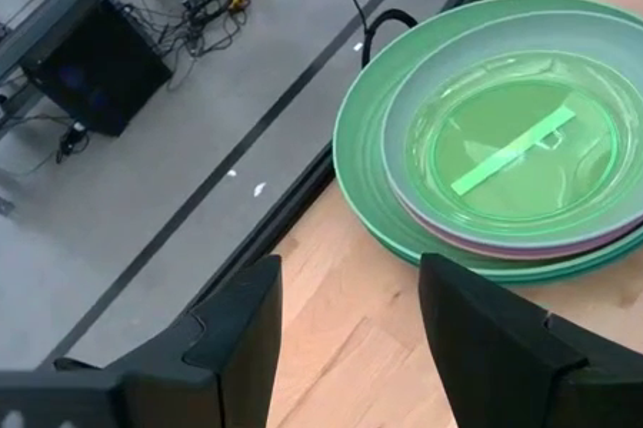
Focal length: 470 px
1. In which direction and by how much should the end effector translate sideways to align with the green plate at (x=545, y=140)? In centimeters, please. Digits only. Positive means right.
15.7
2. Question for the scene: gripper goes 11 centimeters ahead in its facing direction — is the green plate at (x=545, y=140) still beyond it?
yes
